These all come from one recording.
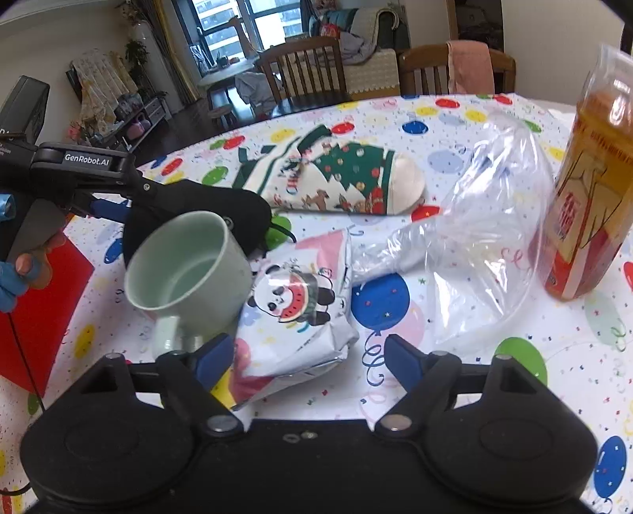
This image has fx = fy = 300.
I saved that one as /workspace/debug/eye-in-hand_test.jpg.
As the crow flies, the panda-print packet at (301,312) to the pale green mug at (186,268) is 0.11m.
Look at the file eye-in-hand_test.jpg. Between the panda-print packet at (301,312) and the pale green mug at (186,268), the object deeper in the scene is the pale green mug.
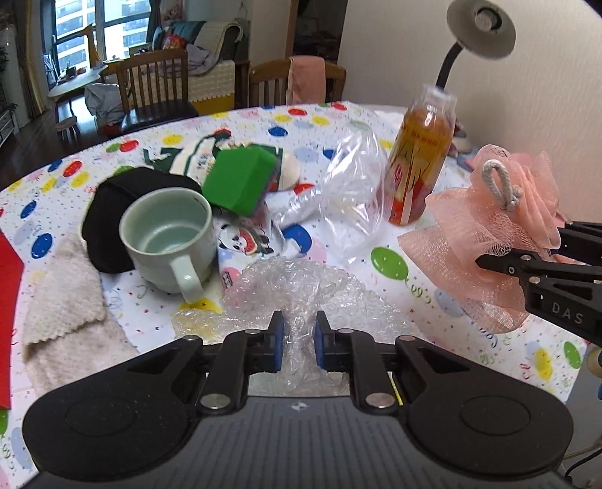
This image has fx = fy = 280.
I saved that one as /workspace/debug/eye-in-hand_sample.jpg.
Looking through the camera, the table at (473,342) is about 0.25m away.
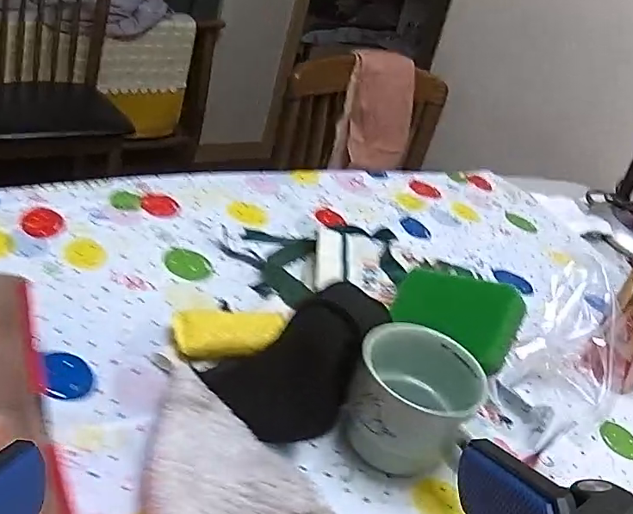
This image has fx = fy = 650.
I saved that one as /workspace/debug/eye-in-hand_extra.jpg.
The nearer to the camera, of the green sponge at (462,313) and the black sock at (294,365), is the black sock.
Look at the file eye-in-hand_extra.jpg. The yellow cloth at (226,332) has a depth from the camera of 0.46m.
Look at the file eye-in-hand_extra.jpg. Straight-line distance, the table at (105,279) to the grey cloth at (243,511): 0.25m.
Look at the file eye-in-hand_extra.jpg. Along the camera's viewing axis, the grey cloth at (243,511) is 0.34m out.
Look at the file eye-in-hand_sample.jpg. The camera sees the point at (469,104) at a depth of 0.64m.
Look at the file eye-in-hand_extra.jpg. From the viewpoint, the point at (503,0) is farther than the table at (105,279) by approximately 0.73m.
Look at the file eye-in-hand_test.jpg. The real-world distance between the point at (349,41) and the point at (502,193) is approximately 1.78m.
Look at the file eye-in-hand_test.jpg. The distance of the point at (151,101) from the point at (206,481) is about 4.42m.
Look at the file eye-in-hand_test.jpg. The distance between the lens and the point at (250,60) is 2.89m.
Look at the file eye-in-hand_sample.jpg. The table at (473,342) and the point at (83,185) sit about 0.59m from each other.
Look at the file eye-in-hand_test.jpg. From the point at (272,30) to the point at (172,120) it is 2.09m.
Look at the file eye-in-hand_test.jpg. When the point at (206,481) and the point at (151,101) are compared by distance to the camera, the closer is the point at (206,481).
